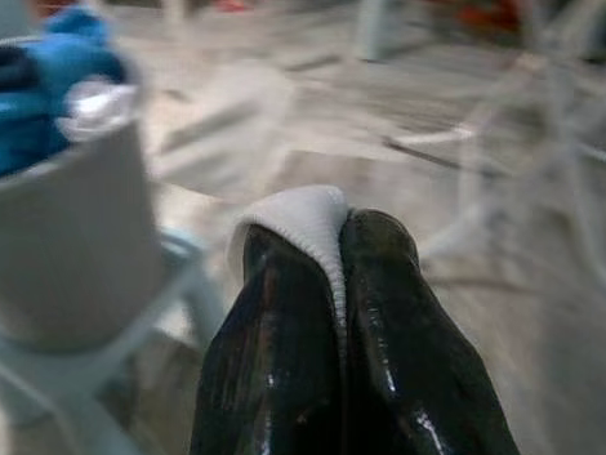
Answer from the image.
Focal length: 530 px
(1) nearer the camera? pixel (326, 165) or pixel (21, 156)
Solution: pixel (21, 156)
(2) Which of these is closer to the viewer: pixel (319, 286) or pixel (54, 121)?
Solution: pixel (319, 286)
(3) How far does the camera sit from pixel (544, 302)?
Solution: 101.9cm
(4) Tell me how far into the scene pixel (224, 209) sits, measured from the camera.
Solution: 122.1cm
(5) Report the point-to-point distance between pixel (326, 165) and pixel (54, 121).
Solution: 92.7cm
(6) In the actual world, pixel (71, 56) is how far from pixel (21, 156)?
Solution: 12.1cm
